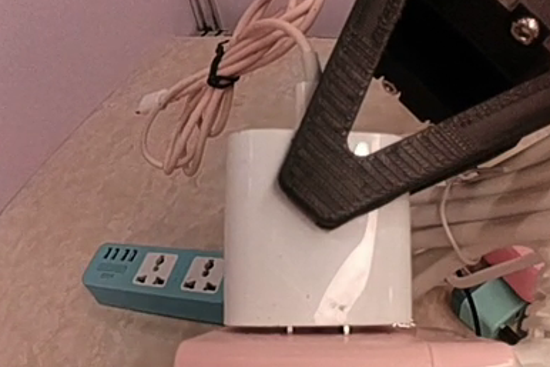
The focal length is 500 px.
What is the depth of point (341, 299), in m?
0.100
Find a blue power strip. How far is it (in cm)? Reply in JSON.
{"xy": [161, 282], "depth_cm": 39.0}
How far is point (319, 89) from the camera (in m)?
0.100
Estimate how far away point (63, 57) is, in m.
0.585
